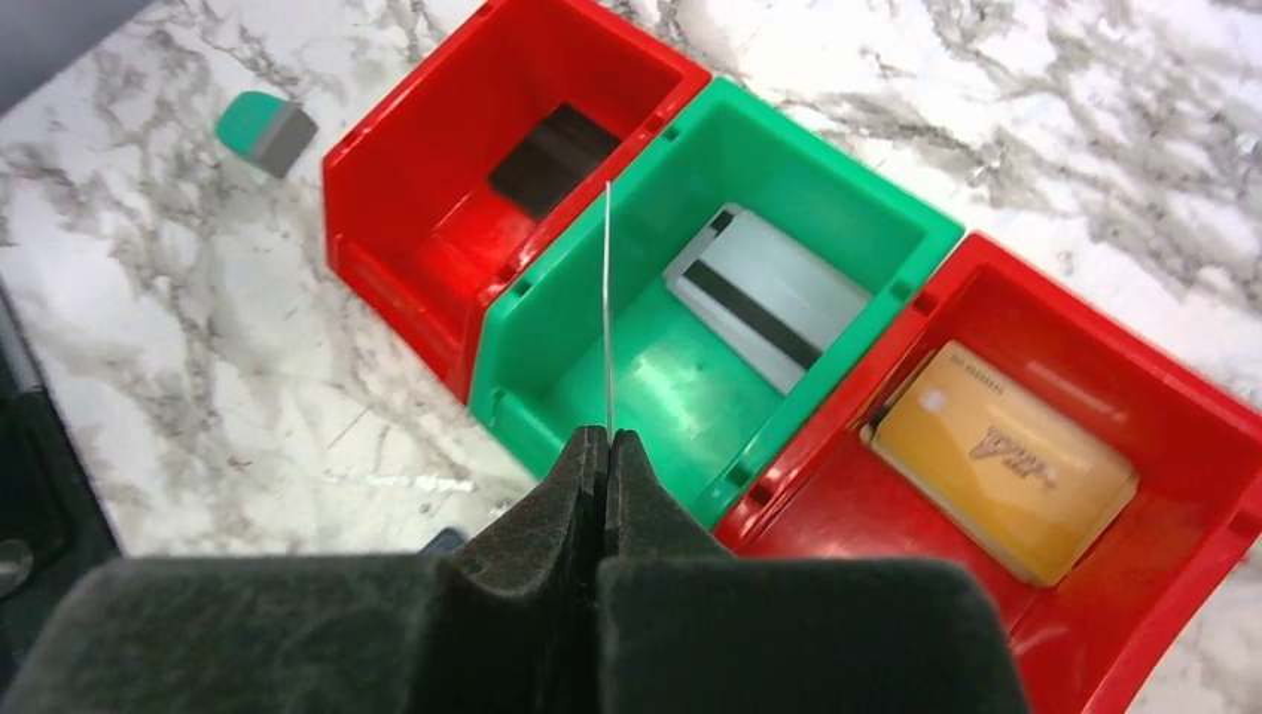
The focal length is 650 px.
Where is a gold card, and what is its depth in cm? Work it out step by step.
Location: (1023, 476)
Edges: (954, 518), (1047, 406)
Span in the image = sqrt((1047 - 954)**2 + (518 - 406)**2) = 146 px
True span ~ 6.1 cm
Depth = focal length * true span / span in the image = 650 * 6.1 / 146 = 27.2 cm
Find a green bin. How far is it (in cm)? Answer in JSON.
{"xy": [712, 417], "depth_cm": 30.5}
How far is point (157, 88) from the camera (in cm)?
44.9
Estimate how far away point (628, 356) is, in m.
0.32
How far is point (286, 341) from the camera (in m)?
0.36
